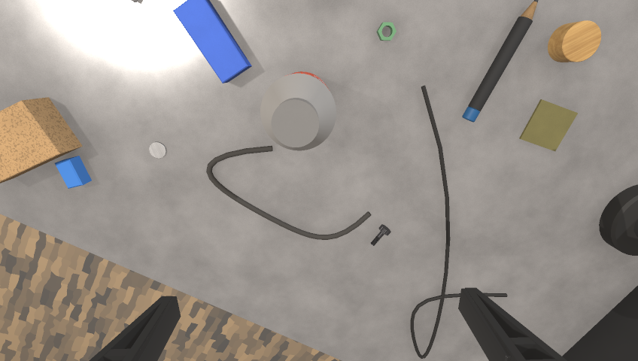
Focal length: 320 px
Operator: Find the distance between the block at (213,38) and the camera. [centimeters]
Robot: About 31 centimeters from the camera.
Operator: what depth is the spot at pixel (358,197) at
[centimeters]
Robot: Maybe 39 centimeters.
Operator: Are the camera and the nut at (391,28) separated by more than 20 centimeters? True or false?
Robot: true
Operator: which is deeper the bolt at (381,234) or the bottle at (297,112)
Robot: The bolt sits farther back.
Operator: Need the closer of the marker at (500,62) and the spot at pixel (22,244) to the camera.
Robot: Going with the marker at (500,62).
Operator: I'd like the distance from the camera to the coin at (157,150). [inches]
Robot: 14 inches, roughly.
